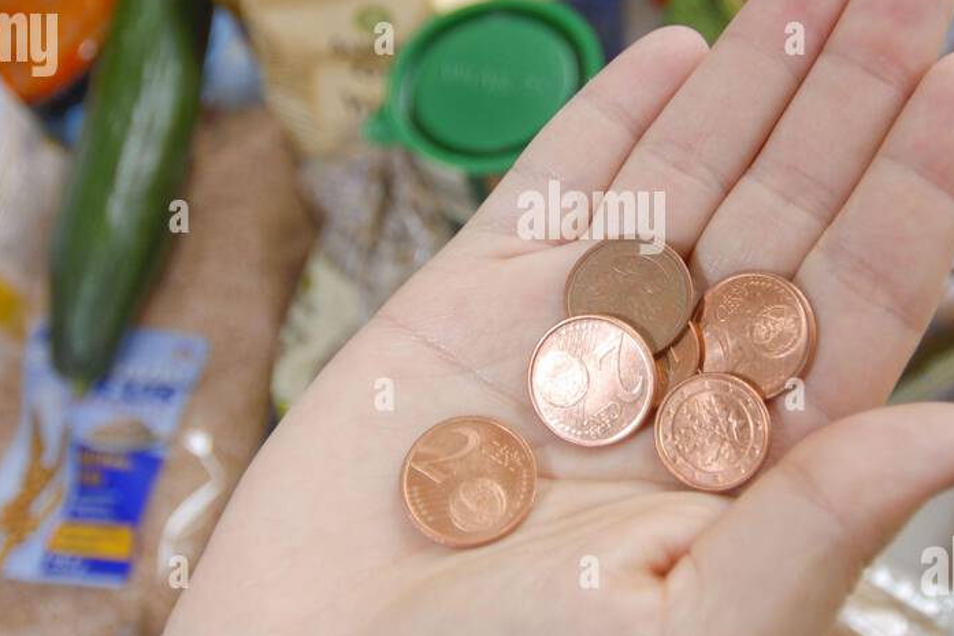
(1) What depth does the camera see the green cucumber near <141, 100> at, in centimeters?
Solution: approx. 76.1 centimetres
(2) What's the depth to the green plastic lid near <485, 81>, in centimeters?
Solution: approx. 69.5 centimetres
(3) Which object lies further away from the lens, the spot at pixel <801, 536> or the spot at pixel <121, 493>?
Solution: the spot at pixel <121, 493>
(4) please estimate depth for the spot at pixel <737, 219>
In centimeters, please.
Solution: approx. 61.6 centimetres
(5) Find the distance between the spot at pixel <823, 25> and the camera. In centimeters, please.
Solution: approx. 61.6 centimetres
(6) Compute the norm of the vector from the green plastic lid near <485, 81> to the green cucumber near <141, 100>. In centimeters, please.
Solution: approx. 16.5 centimetres
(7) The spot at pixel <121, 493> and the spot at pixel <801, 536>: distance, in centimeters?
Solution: approx. 32.6 centimetres
